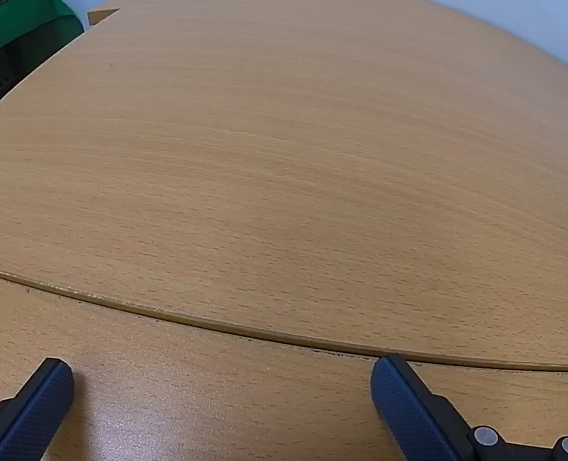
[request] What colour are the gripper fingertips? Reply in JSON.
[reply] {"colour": "dark blue"}
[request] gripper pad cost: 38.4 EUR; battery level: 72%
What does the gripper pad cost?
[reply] The gripper pad costs 38.4 EUR.
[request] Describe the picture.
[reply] A bare wood-grain tabletop with a seam across it is seen from above, with two dark blue gripper fingertips at the bottom edge.
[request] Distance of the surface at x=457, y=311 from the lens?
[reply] 144 millimeters
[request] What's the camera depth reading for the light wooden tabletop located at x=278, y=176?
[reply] 181 millimeters
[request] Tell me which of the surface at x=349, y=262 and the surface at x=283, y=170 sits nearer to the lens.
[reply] the surface at x=349, y=262
